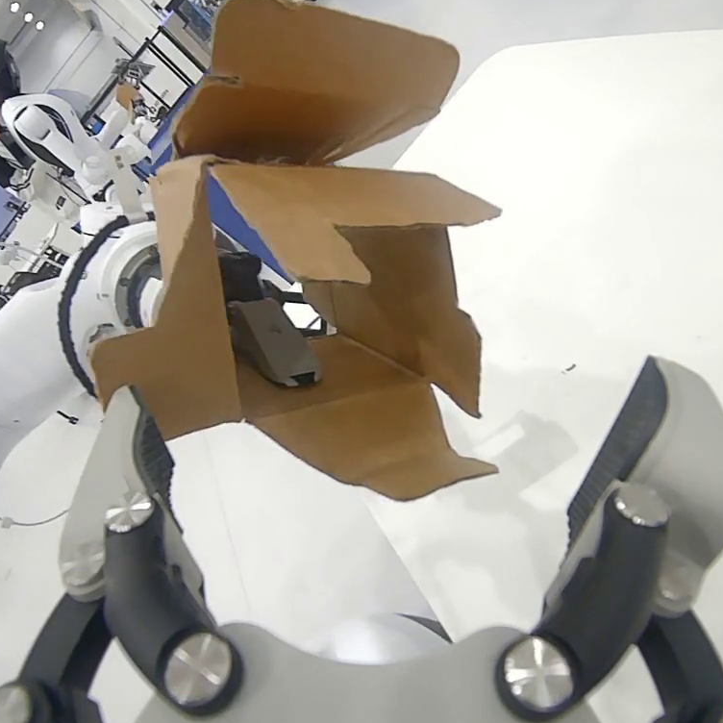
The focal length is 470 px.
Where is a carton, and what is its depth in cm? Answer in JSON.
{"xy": [304, 86], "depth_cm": 13.3}
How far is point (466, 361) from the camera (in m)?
0.179
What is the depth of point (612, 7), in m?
1.767
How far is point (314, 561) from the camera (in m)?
1.391
